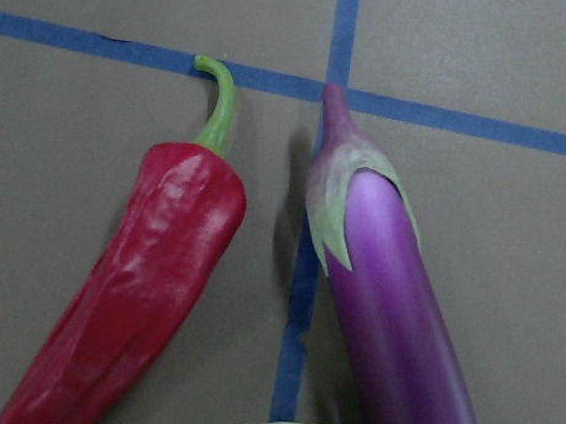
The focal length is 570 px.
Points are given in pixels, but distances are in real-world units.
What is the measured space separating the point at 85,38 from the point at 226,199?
0.10 m

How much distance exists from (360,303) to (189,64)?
0.12 m

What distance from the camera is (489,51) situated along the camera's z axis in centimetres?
25.7

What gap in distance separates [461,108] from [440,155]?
2.4 centimetres

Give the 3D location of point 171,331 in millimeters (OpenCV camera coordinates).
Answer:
(-38, 41, 194)

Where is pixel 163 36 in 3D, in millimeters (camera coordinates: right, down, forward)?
(-50, -74, 241)

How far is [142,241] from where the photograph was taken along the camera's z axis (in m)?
0.19

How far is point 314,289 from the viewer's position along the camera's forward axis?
22.5cm

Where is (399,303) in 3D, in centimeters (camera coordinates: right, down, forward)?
(3.9, 3.1, 18.9)

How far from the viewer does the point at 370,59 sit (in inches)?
9.82

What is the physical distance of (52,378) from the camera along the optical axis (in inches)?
7.40

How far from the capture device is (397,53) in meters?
0.25

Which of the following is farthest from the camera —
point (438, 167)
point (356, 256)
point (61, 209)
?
point (438, 167)

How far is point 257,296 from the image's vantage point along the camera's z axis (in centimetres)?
22.3

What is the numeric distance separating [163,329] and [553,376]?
0.517ft

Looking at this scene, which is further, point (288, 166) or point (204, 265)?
point (288, 166)

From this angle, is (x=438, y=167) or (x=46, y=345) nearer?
(x=46, y=345)

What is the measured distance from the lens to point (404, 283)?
19.1 cm

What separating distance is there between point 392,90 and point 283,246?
0.275 ft

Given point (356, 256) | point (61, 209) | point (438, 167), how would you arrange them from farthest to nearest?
point (438, 167) → point (61, 209) → point (356, 256)

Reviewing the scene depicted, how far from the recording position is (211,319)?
21.9 centimetres

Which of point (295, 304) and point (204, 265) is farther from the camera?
point (295, 304)

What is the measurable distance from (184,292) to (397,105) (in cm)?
12.2
